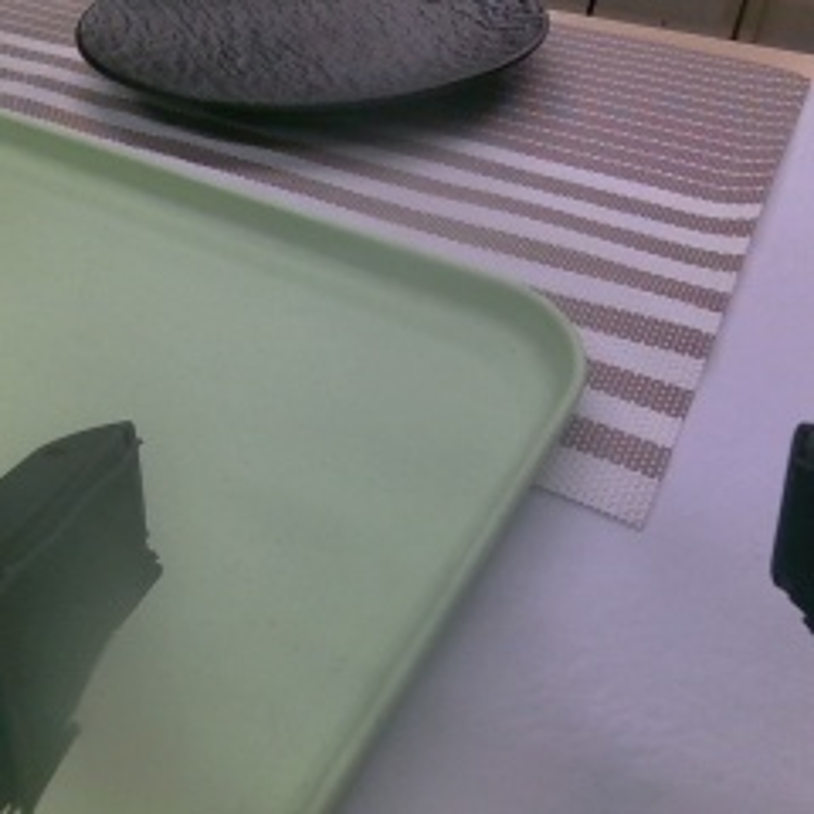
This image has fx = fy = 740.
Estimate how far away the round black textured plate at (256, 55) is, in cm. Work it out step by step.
Physical size ≈ 17.7 cm
Edges: (86, 55), (524, 55)
Apparent size = 524 − 86 = 438 px
Depth = focal length × physical size ÷ apparent size = 740 × 17.7 ÷ 438 = 29.9 cm
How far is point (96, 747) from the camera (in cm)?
12.5
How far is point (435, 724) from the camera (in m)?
0.13
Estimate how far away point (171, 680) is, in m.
0.13
